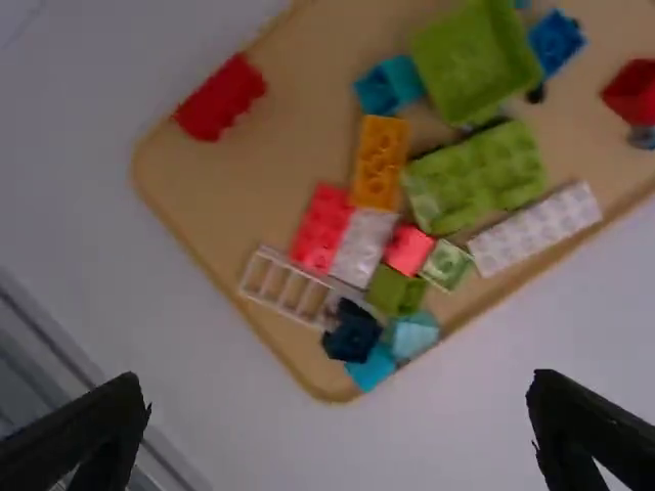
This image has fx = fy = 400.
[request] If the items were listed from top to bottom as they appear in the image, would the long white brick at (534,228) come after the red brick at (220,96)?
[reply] yes
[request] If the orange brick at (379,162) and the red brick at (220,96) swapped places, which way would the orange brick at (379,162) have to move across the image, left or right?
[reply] left
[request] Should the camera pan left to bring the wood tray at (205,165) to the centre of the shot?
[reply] yes
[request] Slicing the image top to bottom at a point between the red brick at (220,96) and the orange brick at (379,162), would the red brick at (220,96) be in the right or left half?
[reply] left
